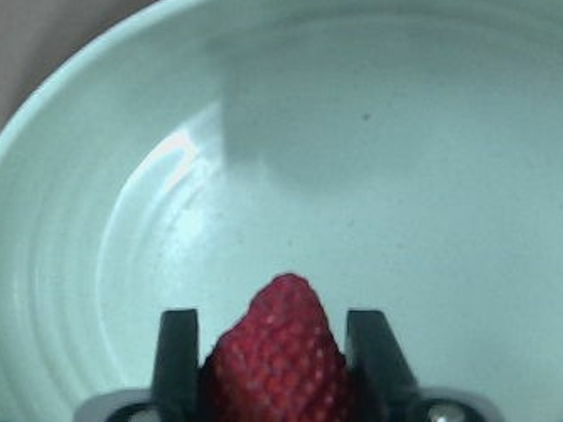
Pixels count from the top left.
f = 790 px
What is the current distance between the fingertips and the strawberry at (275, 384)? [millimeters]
Roughly 26 mm.
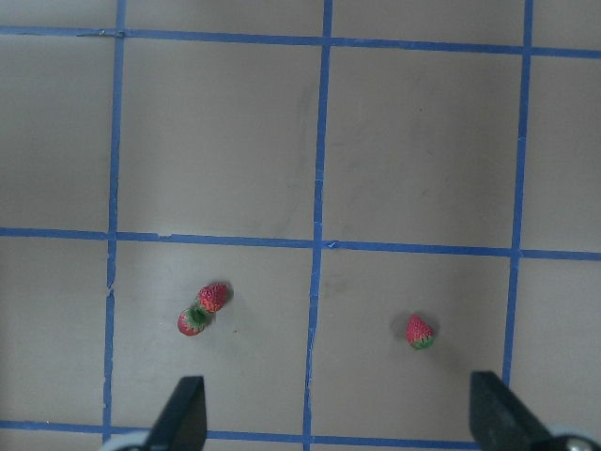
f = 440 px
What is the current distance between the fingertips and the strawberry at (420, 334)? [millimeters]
Roughly 361 mm.
